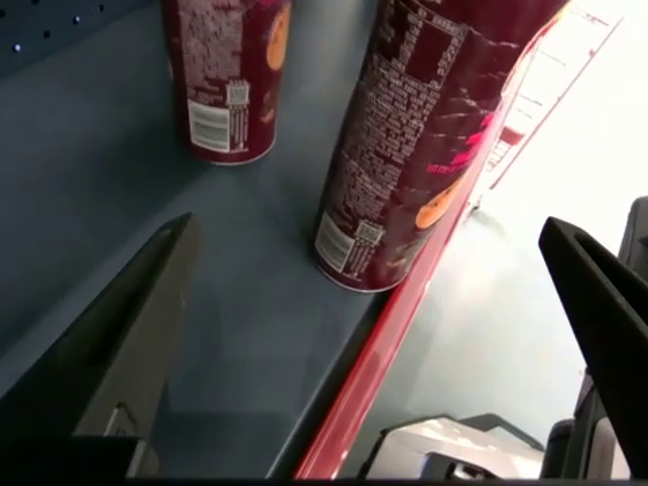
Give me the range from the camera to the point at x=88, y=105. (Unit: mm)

304 millimetres.

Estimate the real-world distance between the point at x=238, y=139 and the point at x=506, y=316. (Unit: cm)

About 120.4 centimetres, straight-line.

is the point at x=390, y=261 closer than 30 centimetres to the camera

yes

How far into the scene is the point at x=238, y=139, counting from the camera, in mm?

Around 281 millimetres.

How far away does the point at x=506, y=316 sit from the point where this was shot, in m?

1.286 metres from the camera.

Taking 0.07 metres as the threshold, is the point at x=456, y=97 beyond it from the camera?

yes

